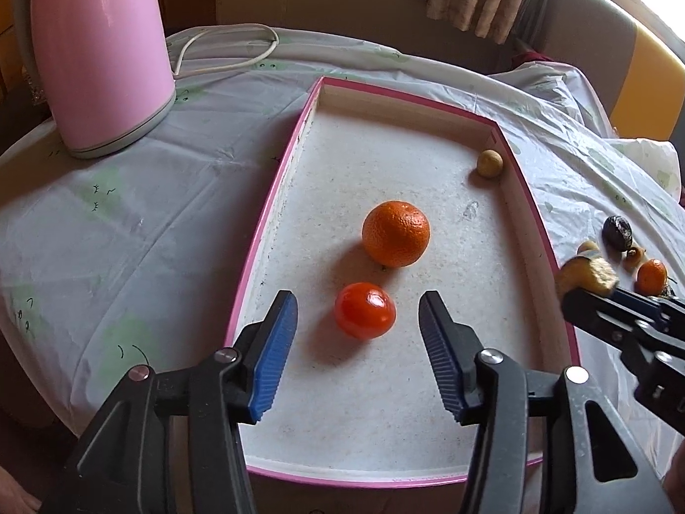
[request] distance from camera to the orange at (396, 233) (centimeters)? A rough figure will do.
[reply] 16 centimeters
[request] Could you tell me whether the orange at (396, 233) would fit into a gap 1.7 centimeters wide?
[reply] nope
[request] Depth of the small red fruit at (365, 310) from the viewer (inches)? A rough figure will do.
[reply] 5 inches
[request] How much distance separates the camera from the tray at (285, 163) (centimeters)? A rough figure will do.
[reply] 19 centimeters
